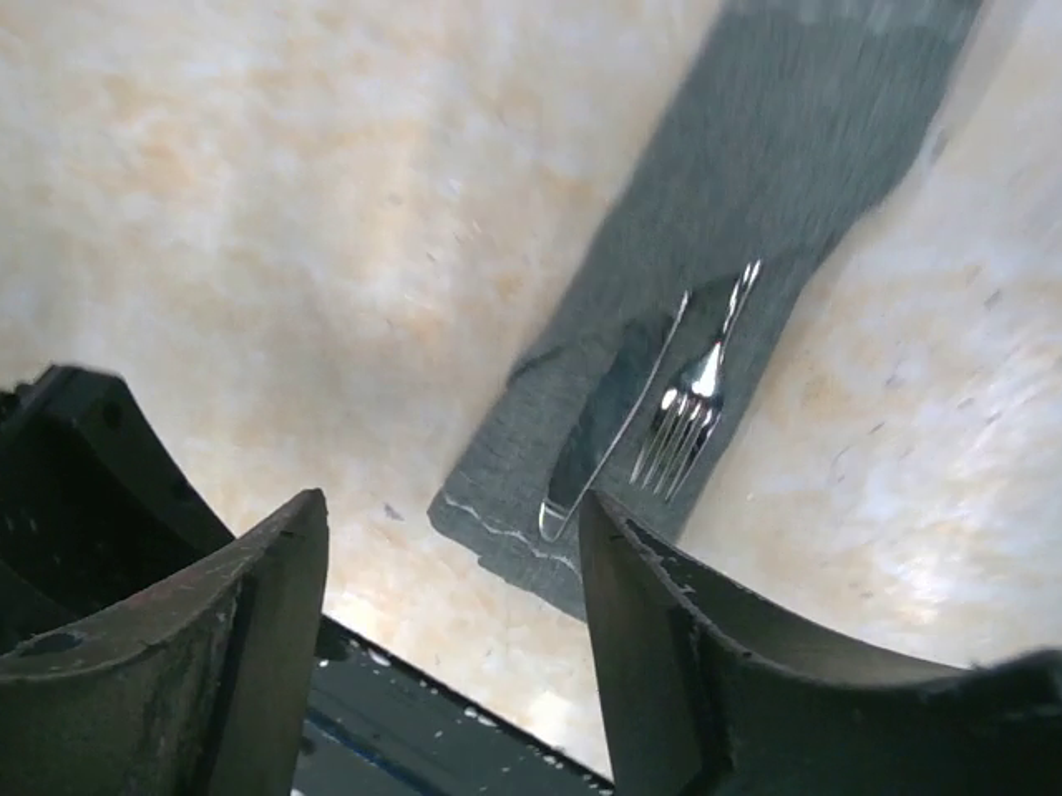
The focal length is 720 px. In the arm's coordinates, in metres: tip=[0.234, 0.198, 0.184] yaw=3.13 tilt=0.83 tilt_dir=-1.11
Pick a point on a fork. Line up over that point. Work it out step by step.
Fork: at (691, 405)
Going straight down, the gripper lands at: (630, 405)
Offset right in the picture: about 0.023 m
Offset up in the picture: about 0.001 m
Picture right, in the arm's axes = (cos(yaw), sin(yaw)) = (cos(3.13), sin(3.13)) = (-1.000, 0.012)
Picture up, in the arm's axes = (-sin(yaw), cos(yaw)) = (-0.012, -1.000)
Move = offset right * picture right + offset up * picture up = 0.023 * (-1.000, 0.012) + 0.001 * (-0.012, -1.000) = (-0.023, -0.001) m
Goal = tip + move = (0.234, 0.198) + (-0.023, -0.001) = (0.211, 0.197) m
Length of the move = sqrt((-0.023)^2 + (-0.001)^2) = 0.023 m
Lined up already (within 0.02 m)? 0.023 >= 0.02, so no
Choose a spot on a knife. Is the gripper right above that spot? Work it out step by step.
Knife: at (616, 398)
Going straight down, the gripper lands at: (630, 405)
Offset right in the picture: about -0.005 m
Offset up in the picture: about 0.003 m
Picture right, in the arm's axes = (cos(yaw), sin(yaw)) = (cos(3.13), sin(3.13)) = (-1.000, 0.012)
Picture up, in the arm's axes = (-sin(yaw), cos(yaw)) = (-0.012, -1.000)
Move = offset right * picture right + offset up * picture up = -0.005 * (-1.000, 0.012) + 0.003 * (-0.012, -1.000) = (0.005, -0.003) m
Goal = tip + move = (0.234, 0.198) + (0.005, -0.003) = (0.239, 0.195) m
Length of the move = sqrt(0.005^2 + (-0.003)^2) = 0.006 m
Lined up (within 0.02 m)? 0.006 < 0.02, so yes
